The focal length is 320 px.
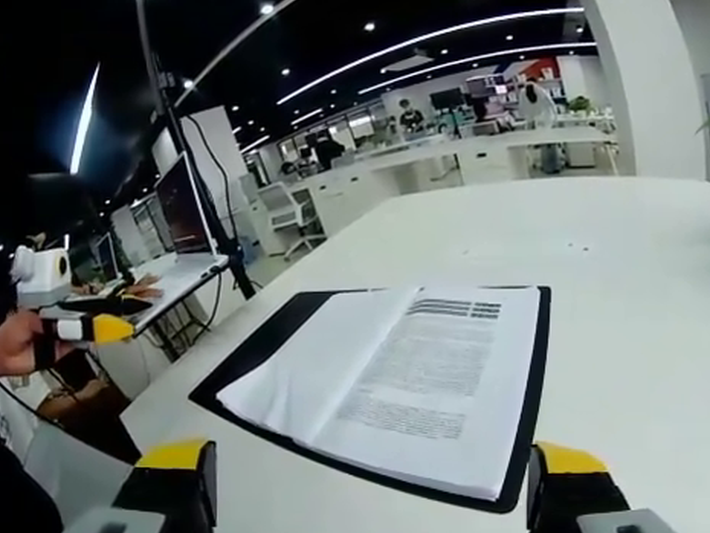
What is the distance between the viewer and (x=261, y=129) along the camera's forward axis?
5.39m

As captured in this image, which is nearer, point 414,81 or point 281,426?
point 281,426

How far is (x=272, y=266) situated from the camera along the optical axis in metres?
3.60

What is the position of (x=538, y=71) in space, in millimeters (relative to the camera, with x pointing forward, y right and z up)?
(5063, 3710, 4273)

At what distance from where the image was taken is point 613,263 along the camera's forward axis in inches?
15.05

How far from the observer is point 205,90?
396.5cm

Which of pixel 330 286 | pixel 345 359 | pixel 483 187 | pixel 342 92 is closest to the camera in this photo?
pixel 345 359

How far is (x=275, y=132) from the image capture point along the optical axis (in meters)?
5.52

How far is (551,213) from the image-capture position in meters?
0.64

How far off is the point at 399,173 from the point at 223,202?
7.908 feet

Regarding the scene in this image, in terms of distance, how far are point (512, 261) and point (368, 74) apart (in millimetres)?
6143

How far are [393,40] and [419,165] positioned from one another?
8.753 feet

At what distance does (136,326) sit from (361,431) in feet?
1.61

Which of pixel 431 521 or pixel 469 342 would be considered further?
pixel 469 342

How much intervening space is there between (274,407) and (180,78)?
435.0 centimetres

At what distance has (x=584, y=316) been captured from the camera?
1.030ft

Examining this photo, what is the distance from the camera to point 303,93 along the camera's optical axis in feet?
17.41

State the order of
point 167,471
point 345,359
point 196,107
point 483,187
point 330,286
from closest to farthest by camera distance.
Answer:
point 167,471, point 345,359, point 330,286, point 483,187, point 196,107

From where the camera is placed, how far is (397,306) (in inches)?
18.65

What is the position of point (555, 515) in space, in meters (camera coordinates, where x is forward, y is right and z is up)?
(0.075, 0.075, -0.089)

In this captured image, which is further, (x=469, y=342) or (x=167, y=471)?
(x=469, y=342)

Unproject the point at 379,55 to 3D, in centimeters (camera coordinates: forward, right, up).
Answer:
(473.1, 37.7, 368.6)

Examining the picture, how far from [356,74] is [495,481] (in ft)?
21.09
